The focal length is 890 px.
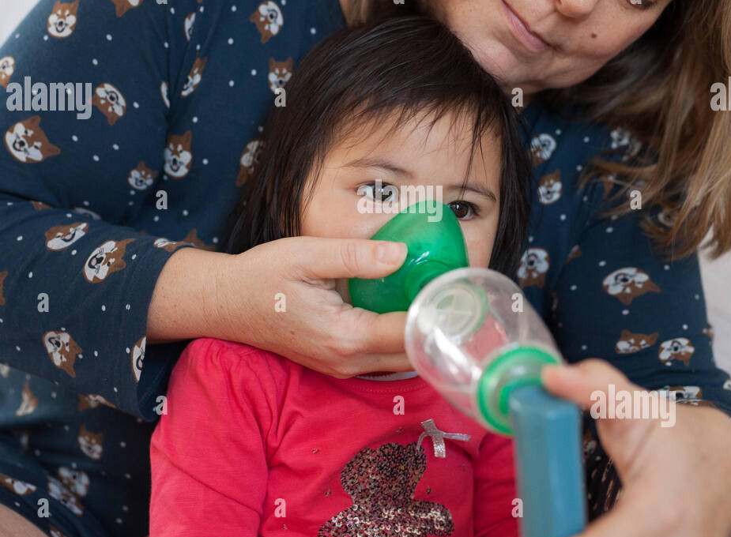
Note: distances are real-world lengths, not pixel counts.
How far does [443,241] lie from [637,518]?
31 cm

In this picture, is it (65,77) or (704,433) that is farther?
(65,77)

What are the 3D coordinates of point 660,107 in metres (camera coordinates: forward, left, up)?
(1.21, -0.41, 0.22)

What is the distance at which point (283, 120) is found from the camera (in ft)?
3.29

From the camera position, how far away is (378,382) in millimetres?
953

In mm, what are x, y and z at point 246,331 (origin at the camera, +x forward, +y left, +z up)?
(859, 114, -60)

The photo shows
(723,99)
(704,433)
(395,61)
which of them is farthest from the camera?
(723,99)

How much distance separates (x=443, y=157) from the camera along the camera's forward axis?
0.91 m

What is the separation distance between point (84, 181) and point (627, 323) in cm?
67

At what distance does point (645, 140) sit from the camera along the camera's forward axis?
122cm

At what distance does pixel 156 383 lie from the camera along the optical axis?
2.93 feet

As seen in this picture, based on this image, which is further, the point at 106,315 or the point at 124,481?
the point at 124,481

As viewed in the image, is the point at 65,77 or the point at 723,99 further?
the point at 723,99

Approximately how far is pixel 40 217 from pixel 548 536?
2.02 feet

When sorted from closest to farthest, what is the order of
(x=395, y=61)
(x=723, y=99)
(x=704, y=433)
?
(x=704, y=433)
(x=395, y=61)
(x=723, y=99)

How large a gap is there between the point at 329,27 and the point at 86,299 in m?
0.47

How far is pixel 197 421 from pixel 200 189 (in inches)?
12.2

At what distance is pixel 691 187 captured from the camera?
111 centimetres

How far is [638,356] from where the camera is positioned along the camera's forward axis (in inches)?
42.9

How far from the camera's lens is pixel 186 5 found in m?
1.03

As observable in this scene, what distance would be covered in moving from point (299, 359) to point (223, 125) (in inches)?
13.1

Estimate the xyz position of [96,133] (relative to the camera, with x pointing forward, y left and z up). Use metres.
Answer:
(0.98, 0.29, 0.15)

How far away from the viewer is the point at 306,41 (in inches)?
43.0
